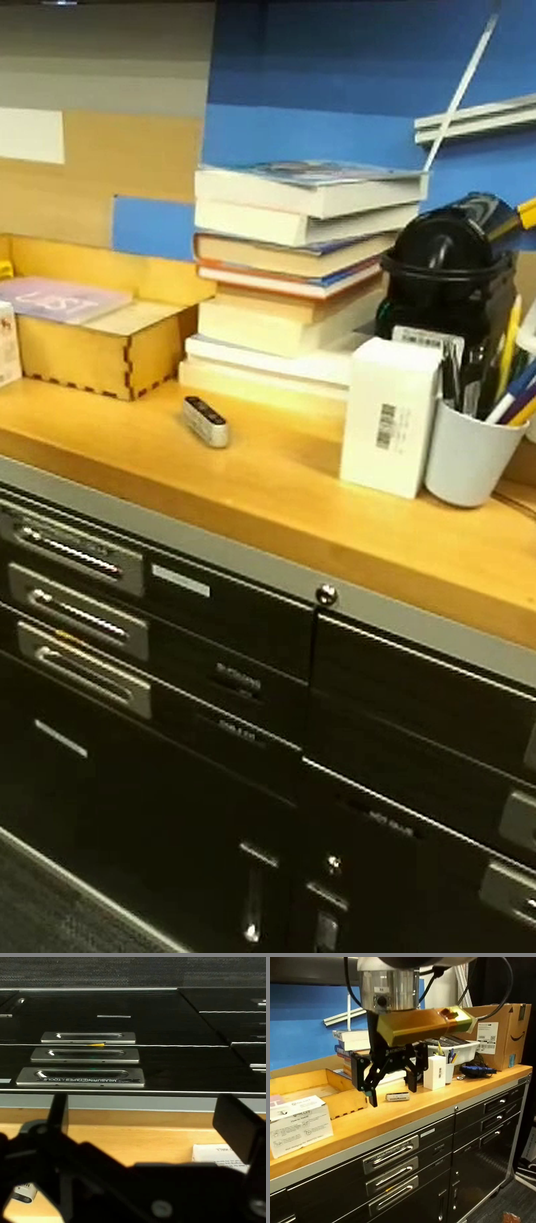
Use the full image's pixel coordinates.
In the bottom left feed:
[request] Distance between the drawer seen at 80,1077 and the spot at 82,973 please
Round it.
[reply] roughly 90 cm
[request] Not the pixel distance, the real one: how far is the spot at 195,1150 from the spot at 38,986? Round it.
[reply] roughly 114 cm
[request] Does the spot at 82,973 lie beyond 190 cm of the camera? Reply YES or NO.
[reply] NO
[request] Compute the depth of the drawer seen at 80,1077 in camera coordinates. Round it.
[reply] roughly 46 cm
